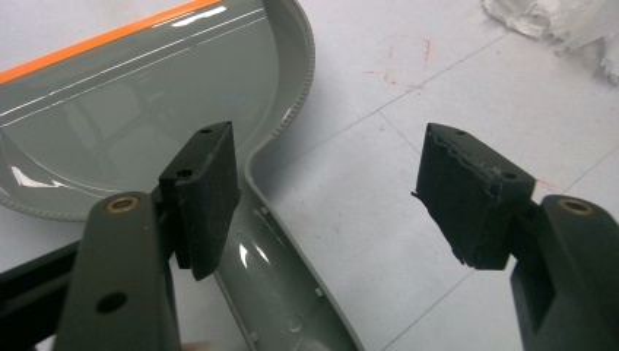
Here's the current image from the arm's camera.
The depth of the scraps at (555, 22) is 8in.
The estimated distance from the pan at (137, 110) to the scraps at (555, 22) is 11in.
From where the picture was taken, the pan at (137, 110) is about 7in away.
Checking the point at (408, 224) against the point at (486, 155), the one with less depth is the point at (486, 155).
